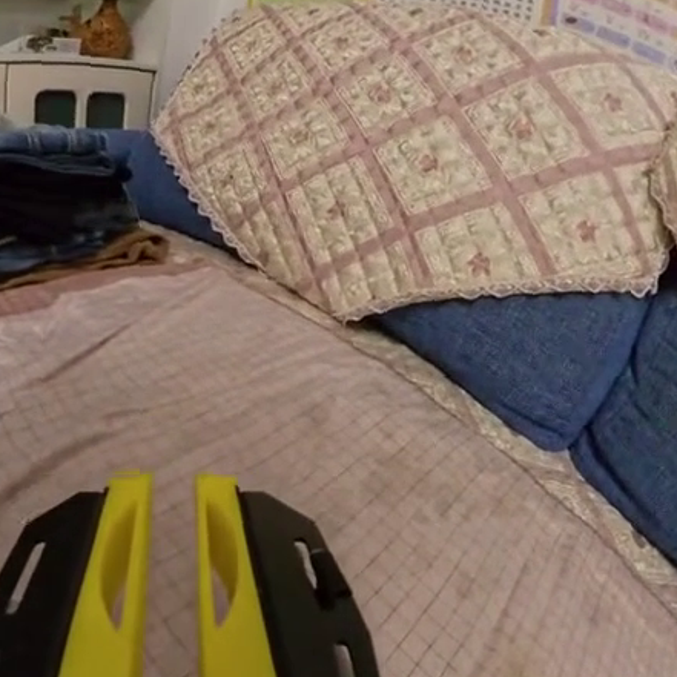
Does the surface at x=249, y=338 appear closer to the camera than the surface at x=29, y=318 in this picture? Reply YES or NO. NO
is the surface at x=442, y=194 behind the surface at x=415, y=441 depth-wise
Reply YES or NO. YES
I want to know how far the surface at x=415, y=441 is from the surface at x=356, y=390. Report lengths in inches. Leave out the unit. 4.6
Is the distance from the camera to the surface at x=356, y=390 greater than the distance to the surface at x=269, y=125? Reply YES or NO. NO
